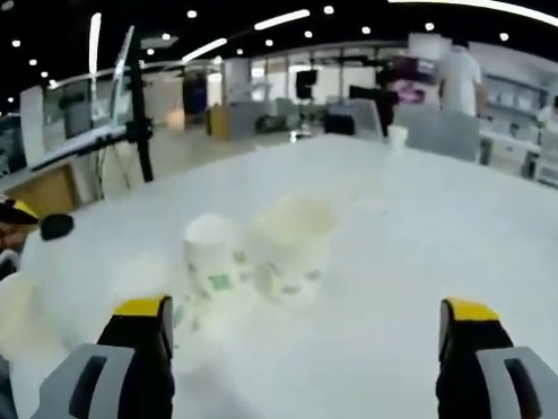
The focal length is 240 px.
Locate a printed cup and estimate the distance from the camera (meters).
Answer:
[211, 254], 0.179 meters

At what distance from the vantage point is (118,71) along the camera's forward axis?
15.19 inches

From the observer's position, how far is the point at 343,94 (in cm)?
509.6

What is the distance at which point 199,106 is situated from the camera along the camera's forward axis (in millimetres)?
5406

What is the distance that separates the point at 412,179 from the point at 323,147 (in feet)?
1.243

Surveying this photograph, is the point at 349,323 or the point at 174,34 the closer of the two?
the point at 349,323

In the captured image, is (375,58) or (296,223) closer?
(296,223)

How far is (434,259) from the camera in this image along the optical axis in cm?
25.7

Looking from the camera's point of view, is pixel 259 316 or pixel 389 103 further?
pixel 389 103

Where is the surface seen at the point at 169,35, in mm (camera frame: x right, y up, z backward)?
(-2513, 3701, -3790)

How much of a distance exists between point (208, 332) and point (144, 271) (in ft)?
0.434

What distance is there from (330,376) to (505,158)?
268.9 cm

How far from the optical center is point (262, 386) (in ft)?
0.475

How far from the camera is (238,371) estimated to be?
157 millimetres

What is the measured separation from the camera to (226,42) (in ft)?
15.674

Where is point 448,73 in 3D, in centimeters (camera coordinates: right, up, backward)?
(152.7, 123.3, -150.6)

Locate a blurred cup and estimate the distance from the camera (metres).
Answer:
(145,280), 0.249 metres

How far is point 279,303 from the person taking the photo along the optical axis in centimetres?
22.4

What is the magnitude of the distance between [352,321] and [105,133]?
57.6 cm

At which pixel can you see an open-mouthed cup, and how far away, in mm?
(295,250), 184 mm
